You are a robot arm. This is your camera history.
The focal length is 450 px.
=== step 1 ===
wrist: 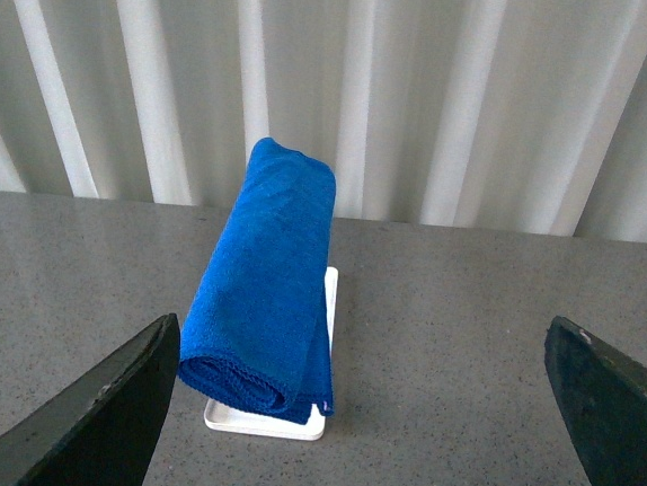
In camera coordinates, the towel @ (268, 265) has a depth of 33.4 cm.
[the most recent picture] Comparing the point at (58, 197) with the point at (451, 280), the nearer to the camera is the point at (451, 280).
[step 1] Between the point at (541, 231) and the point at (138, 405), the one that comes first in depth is the point at (138, 405).
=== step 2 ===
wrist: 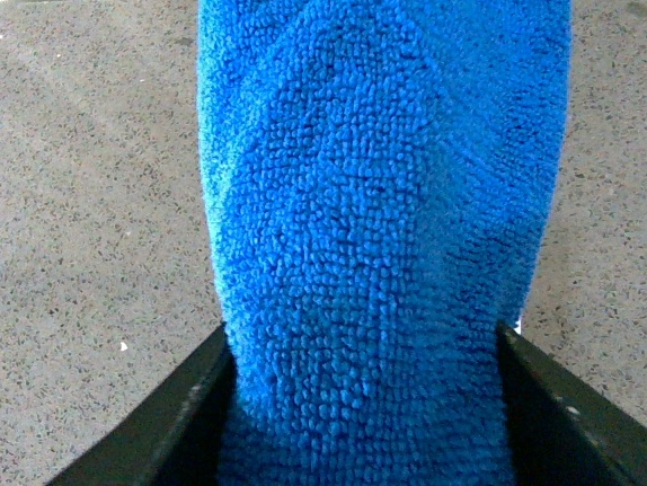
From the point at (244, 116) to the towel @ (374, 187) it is 3.0 cm.
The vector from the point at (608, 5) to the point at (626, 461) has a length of 28.9 cm.
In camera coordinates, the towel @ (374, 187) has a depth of 7.5 cm.
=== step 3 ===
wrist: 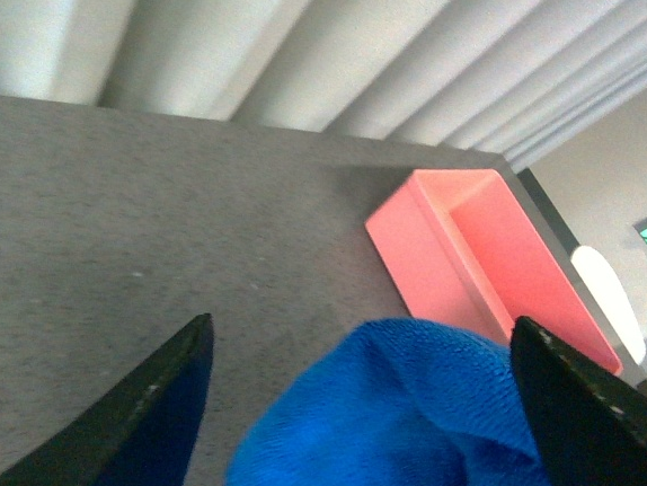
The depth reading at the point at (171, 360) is 8.1 cm.
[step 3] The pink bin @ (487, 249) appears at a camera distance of 70.6 cm.
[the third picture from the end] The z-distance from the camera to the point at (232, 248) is 34.1 cm.
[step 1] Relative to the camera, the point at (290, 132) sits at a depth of 65.2 cm.
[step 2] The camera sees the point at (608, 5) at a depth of 26.2 cm.
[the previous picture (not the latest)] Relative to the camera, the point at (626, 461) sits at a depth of 6.2 cm.
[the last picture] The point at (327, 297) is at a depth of 47.9 cm.
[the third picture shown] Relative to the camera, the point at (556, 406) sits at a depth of 8.6 cm.
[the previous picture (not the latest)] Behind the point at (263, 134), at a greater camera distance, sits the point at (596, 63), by 17.2 cm.
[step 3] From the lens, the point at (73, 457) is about 6.0 cm away.
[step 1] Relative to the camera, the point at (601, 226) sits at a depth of 73.1 cm.
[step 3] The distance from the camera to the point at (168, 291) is 36.7 cm.
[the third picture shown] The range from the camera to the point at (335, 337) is 45.5 cm.
